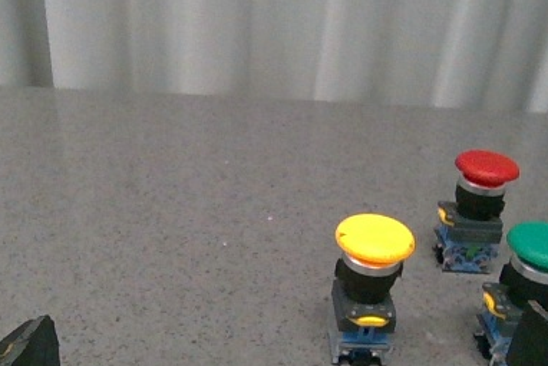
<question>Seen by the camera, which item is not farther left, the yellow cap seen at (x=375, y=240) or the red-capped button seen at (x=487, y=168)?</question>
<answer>the red-capped button</answer>
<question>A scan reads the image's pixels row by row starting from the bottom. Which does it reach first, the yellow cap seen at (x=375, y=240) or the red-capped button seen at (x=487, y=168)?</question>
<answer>the yellow cap</answer>
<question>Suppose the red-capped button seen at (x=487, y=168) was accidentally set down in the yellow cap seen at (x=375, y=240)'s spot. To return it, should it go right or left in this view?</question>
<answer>right</answer>
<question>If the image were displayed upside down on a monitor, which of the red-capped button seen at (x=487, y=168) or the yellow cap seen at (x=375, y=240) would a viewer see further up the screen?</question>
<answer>the yellow cap</answer>
